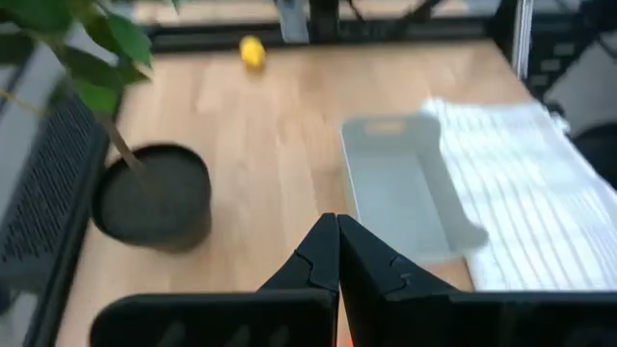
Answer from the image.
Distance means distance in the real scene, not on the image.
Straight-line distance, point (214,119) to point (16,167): 284 mm.
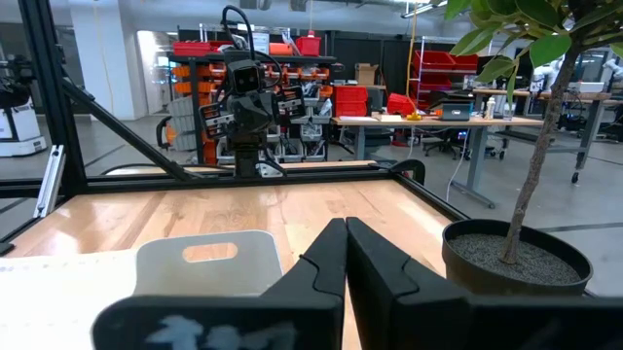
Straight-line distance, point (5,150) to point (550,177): 5429 mm.
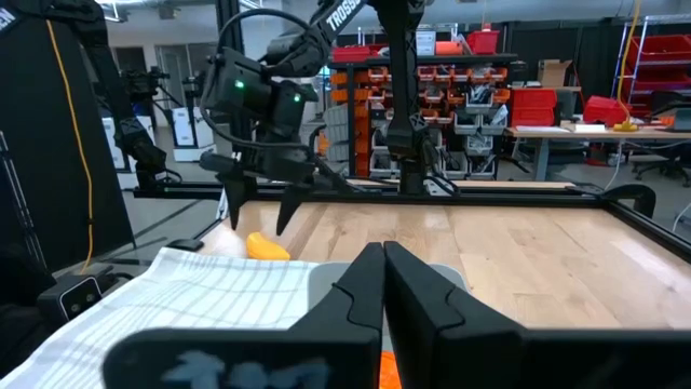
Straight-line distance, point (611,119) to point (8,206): 3290 mm.
